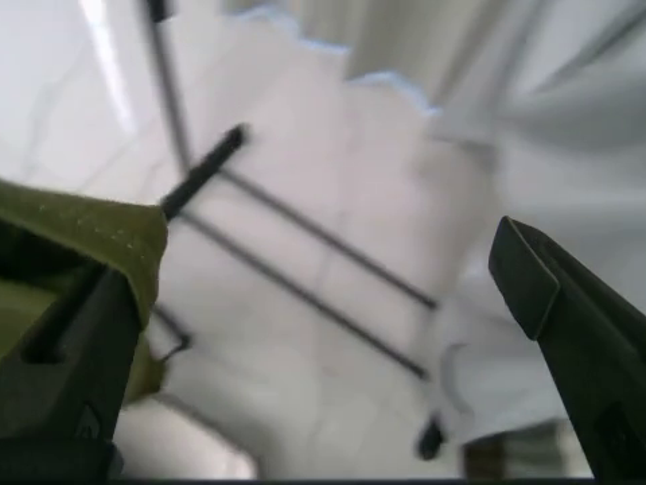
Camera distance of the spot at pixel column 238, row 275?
About 36.7 in

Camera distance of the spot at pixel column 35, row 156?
About 37.9 in

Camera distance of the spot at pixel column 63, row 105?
About 40.6 in

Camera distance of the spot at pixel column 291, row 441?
About 32.4 in

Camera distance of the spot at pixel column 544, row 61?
About 14.9 in

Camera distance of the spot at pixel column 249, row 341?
About 34.7 in

